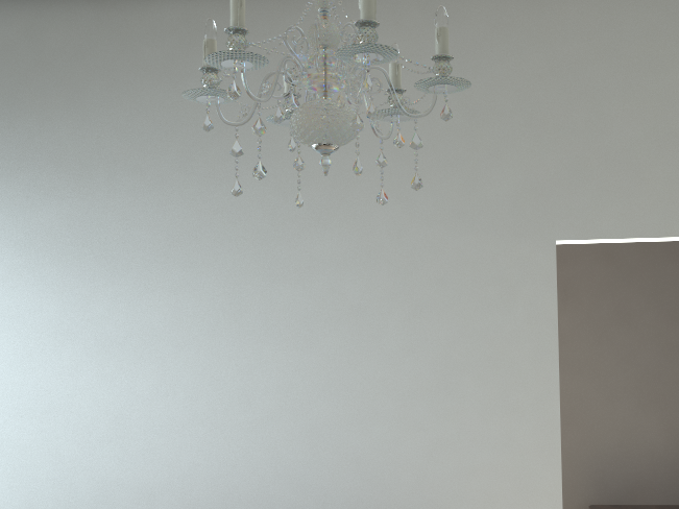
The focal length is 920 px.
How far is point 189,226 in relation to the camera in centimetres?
413

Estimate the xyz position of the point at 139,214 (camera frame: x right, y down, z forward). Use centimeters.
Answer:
(-88, -17, 418)

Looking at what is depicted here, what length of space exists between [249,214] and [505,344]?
124 centimetres

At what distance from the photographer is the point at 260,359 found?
400 centimetres

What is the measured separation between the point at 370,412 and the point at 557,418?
78cm

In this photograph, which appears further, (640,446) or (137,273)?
(640,446)

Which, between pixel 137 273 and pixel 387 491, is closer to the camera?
pixel 387 491

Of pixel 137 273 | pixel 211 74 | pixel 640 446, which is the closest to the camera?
pixel 211 74

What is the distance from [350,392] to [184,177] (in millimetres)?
1200

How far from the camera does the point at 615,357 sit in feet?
17.3

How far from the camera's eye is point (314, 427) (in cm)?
393

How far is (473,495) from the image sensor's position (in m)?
3.77

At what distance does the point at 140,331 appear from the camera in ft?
13.5

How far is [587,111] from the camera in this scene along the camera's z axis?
386 cm

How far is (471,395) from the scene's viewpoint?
12.5ft

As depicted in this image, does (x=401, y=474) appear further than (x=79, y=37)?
No

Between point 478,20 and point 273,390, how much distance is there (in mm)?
1815

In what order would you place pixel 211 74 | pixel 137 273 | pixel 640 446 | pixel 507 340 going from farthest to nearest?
pixel 640 446, pixel 137 273, pixel 507 340, pixel 211 74

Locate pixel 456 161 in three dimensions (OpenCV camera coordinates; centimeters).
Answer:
(50, -40, 394)

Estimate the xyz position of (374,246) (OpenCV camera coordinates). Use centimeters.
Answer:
(15, -3, 397)

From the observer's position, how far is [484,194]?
154 inches

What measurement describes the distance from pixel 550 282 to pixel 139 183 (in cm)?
185

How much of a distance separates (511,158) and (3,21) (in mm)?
2394
